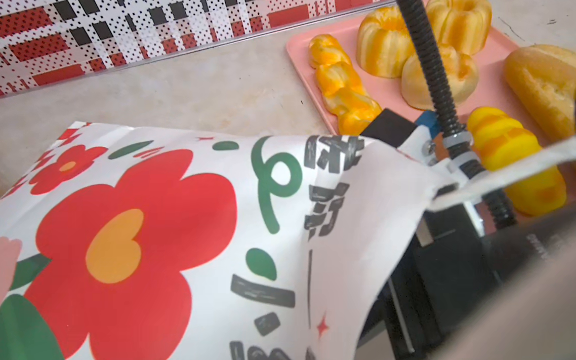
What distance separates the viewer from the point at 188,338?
11.8 cm

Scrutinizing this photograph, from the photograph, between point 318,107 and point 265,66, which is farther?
point 265,66

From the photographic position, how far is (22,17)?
0.51m

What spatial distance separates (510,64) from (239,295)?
0.39 metres

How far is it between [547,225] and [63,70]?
0.64m

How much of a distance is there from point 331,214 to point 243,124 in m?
0.30

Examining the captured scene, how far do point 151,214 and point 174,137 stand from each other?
52 mm

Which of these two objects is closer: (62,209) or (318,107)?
(62,209)

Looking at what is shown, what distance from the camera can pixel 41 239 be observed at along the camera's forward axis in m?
0.16

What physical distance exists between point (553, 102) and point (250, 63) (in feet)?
1.19

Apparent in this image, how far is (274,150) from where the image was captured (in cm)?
16.2

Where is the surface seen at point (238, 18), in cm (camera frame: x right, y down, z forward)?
(-7.4, -23.4, 57.9)

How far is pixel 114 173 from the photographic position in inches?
7.15

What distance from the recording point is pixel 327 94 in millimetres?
402

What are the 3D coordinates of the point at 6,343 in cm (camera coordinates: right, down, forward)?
(-10.3, 5.7, 13.0)

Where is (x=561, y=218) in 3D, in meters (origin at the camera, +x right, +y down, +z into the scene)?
(0.093, 0.012, 0.106)

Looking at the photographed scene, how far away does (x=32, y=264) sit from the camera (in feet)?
0.50

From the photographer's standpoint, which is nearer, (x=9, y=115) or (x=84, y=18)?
(x=9, y=115)

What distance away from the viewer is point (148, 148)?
0.19 m

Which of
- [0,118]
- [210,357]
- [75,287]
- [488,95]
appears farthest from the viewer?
[0,118]

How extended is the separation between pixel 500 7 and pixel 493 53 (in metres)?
0.12

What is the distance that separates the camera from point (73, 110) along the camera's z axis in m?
0.48

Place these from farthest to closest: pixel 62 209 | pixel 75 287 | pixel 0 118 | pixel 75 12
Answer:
pixel 75 12, pixel 0 118, pixel 62 209, pixel 75 287
